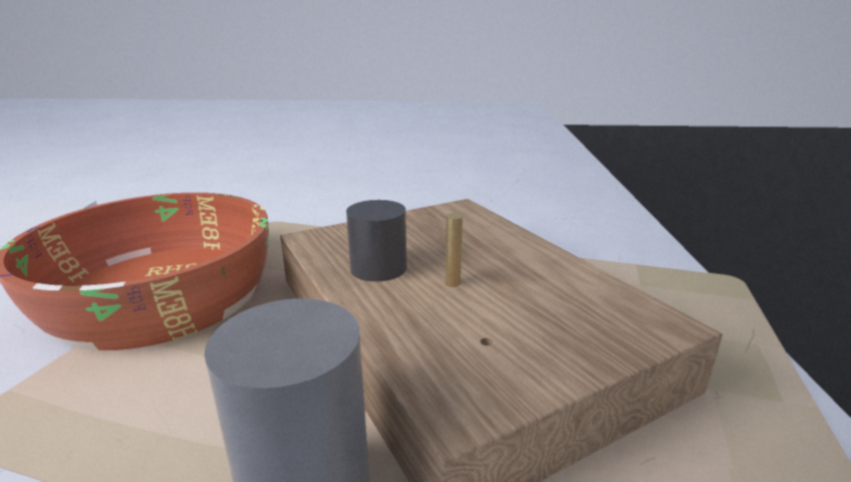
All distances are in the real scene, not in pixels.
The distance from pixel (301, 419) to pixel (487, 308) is 11.1 cm.
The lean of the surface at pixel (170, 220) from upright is 13 degrees.
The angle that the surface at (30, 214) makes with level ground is 0 degrees.
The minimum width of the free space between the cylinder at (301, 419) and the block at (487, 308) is 1.2 cm.
